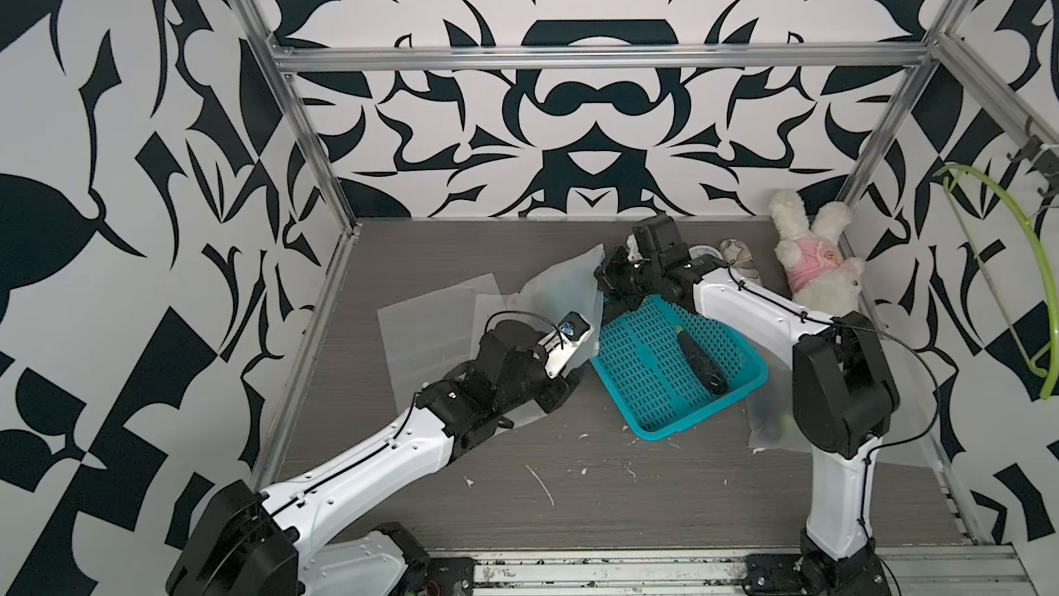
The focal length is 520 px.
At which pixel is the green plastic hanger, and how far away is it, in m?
(1048, 362), 0.679 m
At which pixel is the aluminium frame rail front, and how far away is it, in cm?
(988, 588), 76.4 cm
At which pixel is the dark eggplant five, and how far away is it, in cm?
(710, 373), 93.1 cm
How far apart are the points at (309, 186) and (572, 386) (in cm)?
78.4
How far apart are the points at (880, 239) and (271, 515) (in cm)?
117.0
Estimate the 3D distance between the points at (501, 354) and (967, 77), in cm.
86.7
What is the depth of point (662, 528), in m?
0.807
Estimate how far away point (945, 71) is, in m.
0.874
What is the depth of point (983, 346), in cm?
83.6
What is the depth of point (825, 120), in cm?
107.7
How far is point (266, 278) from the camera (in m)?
0.952
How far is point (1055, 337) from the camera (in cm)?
67.0
